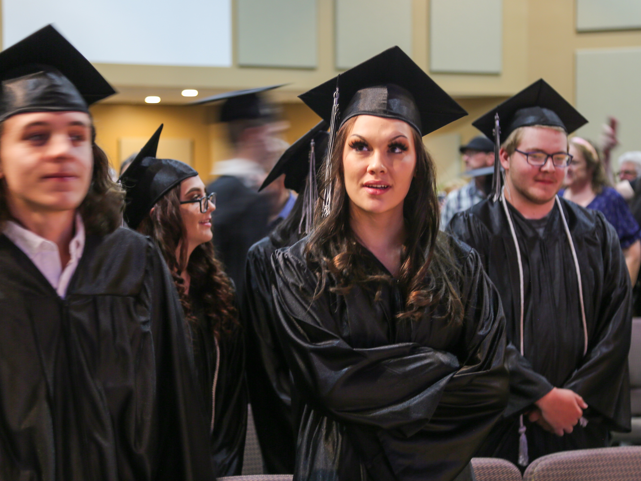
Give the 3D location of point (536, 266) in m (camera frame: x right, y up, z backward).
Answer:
(0.86, -0.10, -2.97)

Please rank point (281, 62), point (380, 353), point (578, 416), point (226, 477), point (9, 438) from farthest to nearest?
1. point (281, 62)
2. point (578, 416)
3. point (226, 477)
4. point (380, 353)
5. point (9, 438)

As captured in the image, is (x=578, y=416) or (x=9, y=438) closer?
(x=9, y=438)

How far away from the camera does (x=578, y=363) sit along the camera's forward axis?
2891mm

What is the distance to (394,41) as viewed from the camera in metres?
8.67

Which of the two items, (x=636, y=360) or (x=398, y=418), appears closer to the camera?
(x=398, y=418)

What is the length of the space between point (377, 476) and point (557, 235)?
1.60m

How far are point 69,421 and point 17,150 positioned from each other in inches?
22.4

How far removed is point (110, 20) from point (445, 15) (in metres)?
3.82

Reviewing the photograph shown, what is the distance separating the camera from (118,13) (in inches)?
311

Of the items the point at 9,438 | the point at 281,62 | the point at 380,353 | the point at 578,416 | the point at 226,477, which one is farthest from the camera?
the point at 281,62

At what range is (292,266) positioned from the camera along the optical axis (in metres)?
1.94

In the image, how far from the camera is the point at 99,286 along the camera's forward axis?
1595 millimetres

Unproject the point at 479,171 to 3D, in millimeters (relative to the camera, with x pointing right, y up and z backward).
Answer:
(1086, 470, -5119)

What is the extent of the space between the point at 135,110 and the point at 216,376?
7.07 meters

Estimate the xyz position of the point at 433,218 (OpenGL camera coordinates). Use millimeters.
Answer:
(306, 60, -2019)

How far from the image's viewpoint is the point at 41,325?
5.03ft

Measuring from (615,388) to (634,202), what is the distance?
112 inches

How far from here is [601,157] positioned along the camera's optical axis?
17.0 feet

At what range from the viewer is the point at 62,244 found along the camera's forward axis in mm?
1647

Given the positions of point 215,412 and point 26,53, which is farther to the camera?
point 215,412

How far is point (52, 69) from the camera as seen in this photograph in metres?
1.67

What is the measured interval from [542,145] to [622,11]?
7.26 metres
